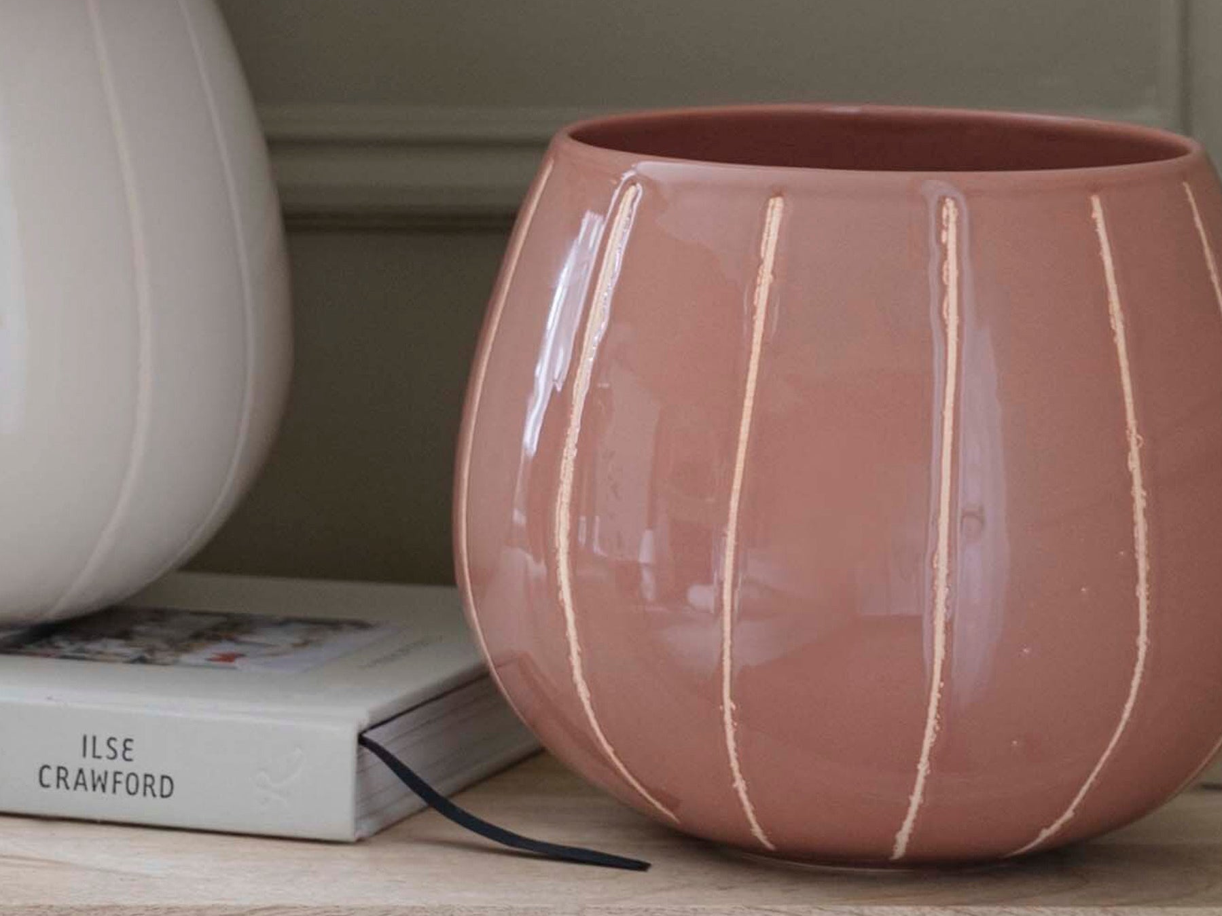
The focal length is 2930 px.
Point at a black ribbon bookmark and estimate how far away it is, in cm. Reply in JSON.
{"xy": [497, 830], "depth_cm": 69.5}
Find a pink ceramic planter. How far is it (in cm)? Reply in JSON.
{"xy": [882, 475], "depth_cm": 62.5}
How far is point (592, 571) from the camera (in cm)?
64.8
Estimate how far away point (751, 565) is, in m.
0.63
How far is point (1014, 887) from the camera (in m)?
0.67
